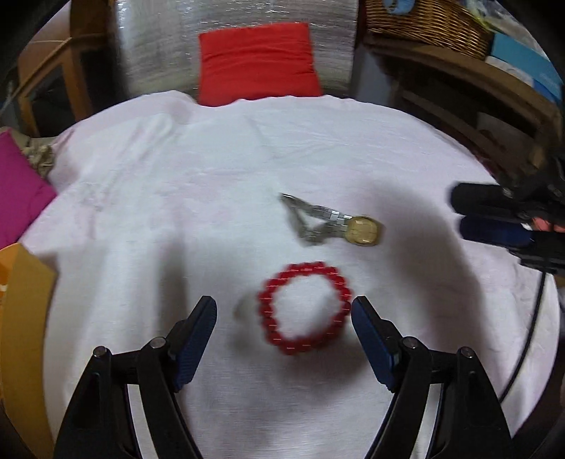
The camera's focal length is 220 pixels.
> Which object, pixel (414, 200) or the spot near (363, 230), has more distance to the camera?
pixel (414, 200)
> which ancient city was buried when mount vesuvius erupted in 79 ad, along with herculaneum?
pompeii
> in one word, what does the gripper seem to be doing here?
grasping
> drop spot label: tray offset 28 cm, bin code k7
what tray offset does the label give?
the tray offset is 28 cm.
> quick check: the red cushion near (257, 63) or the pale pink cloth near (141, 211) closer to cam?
the pale pink cloth
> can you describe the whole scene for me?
a pale cloth covers a surface with a red beaded loop and a small silver and gold item lying on it. black gripper fingers reach in from the bottom, and another black device pokes in from the right. around the edges there are cushions, a yellow box and a shelf holding a basket.
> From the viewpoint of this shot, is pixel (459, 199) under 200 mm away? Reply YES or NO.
YES
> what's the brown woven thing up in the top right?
a wicker basket
